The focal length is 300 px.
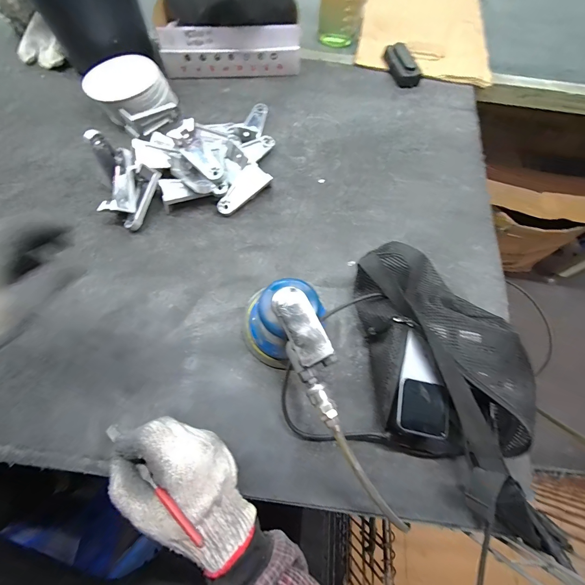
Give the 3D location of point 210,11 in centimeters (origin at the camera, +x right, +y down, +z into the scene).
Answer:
(-14.0, -48.0, 50.7)

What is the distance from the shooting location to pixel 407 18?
0.726 meters

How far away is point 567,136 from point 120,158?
4.258 feet

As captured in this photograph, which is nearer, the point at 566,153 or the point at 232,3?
the point at 232,3

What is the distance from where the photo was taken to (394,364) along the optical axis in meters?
0.347

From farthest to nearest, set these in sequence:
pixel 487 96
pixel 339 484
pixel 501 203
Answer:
pixel 501 203
pixel 487 96
pixel 339 484

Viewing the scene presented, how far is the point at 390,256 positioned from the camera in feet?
1.237

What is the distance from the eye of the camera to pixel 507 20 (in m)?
0.766

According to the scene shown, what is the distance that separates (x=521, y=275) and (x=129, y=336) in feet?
5.505

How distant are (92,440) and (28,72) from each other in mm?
723

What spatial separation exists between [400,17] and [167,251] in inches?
32.08

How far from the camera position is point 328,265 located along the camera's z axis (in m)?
0.446

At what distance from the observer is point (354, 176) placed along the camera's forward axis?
51.4 centimetres

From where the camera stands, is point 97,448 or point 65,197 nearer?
point 97,448

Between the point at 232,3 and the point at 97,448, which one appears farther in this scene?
the point at 232,3

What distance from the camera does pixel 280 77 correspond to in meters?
0.609

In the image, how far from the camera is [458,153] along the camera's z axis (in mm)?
540

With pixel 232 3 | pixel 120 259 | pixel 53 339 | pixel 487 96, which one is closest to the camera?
pixel 53 339

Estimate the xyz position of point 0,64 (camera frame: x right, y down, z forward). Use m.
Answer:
(-0.570, -0.446, 0.580)

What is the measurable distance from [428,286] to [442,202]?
0.193 meters

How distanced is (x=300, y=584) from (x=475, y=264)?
1.485 ft

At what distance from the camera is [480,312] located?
395 mm

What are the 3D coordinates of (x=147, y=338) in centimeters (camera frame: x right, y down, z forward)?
(-19.2, 6.2, 39.4)
